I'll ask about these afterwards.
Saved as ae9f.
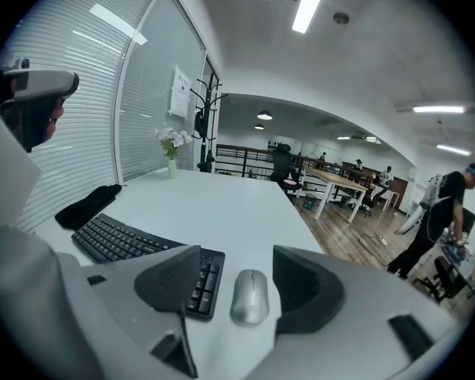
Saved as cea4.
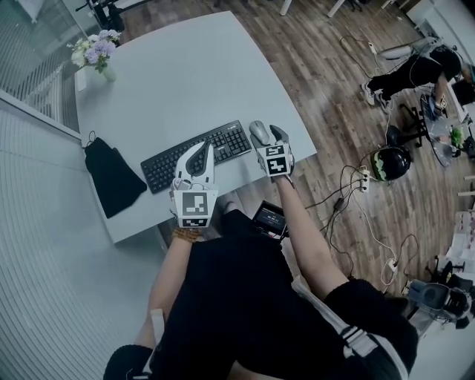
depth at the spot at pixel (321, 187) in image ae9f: 2.98 metres
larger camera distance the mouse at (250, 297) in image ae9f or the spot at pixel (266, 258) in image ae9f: the spot at pixel (266, 258) in image ae9f
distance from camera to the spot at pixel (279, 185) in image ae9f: 2.15 metres
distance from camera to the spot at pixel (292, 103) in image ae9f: 2.10 metres
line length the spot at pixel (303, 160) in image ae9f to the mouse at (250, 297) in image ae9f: 2.87 metres
